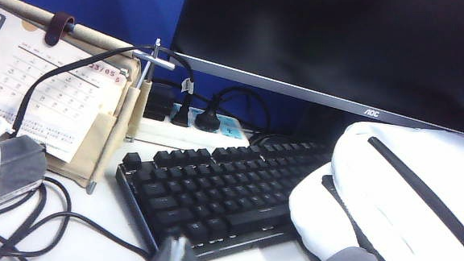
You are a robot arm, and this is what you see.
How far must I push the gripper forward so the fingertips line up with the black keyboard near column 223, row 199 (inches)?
8.9 in.

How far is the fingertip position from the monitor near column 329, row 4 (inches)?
16.4 in.

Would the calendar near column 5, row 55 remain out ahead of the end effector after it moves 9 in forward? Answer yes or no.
Yes.

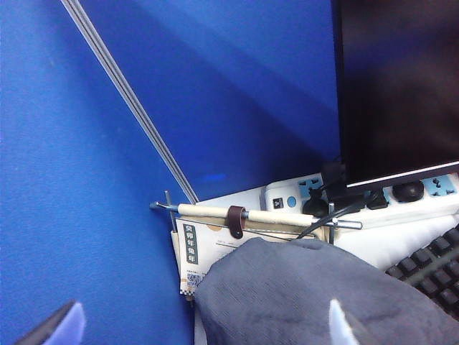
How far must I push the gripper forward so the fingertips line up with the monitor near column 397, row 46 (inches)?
7.3 in.

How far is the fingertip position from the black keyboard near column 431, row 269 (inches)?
14.8 in.

